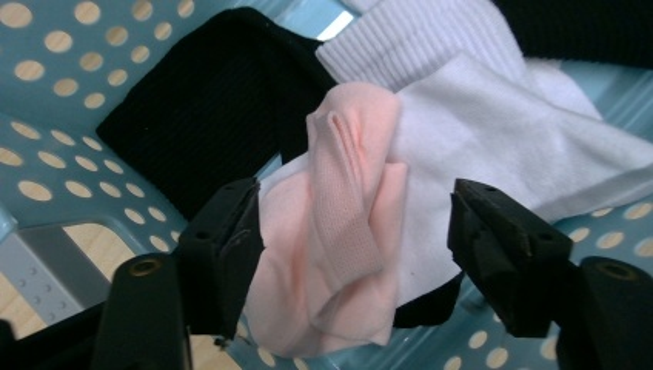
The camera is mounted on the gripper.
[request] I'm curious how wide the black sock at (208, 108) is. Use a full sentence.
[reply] A grasp on the black sock at (208, 108) requires a jaw opening of about 98 mm.
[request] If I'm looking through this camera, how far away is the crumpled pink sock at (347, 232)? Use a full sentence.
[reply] The crumpled pink sock at (347, 232) is at a depth of 126 mm.
